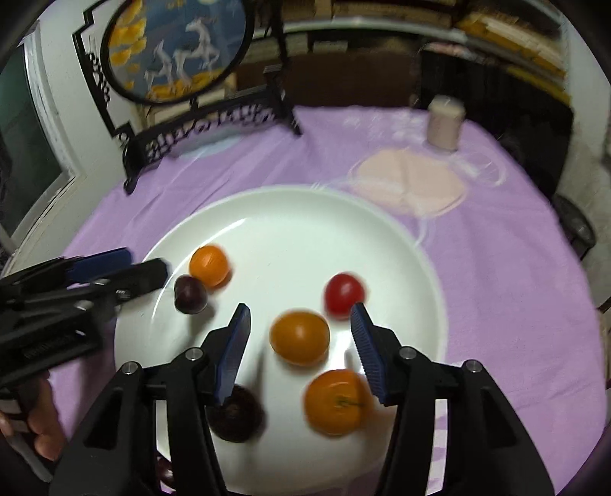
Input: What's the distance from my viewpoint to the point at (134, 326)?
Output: 6.2 in.
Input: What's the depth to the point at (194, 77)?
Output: 12.7 in.
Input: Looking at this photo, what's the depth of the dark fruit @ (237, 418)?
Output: 4.3 in.
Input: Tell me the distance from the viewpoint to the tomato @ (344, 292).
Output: 5.9 in.
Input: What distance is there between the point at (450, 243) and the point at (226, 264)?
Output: 8.3 in.
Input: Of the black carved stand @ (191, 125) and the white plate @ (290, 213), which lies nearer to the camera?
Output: The white plate.
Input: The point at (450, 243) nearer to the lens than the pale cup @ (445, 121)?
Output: Yep.
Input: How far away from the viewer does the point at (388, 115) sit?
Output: 17.5 in.
